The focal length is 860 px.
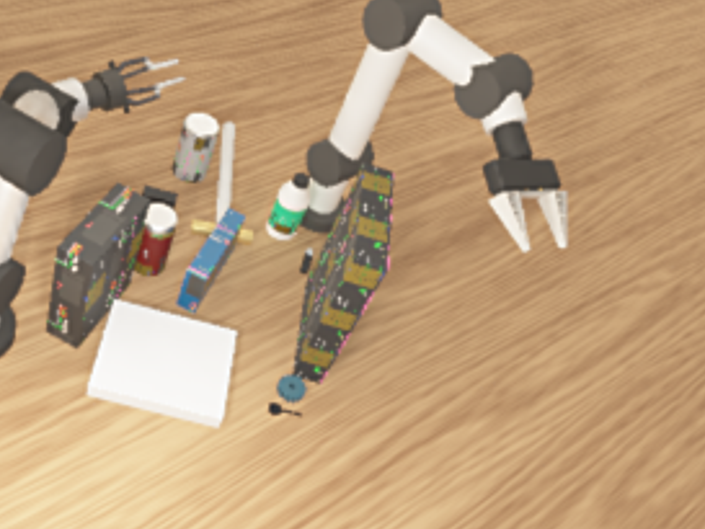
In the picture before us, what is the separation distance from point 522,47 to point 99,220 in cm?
151.1

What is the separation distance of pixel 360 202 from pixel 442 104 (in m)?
0.86

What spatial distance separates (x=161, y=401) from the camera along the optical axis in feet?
4.08

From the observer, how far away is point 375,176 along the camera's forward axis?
1.32m

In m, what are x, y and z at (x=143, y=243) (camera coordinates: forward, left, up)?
(1.361, 0.338, 0.034)

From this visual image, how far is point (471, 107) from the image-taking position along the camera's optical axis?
1379 mm

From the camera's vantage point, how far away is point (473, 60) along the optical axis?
1.35 meters

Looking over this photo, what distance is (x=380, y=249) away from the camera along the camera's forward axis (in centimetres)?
122.2

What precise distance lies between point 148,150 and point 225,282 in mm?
339

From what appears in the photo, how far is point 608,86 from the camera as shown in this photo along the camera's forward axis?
2374 mm

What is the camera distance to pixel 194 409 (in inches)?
49.39

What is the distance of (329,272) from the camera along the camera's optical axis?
1346 millimetres

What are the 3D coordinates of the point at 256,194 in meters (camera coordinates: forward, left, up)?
(1.645, 0.184, 0.135)

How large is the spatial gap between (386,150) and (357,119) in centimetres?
41.1
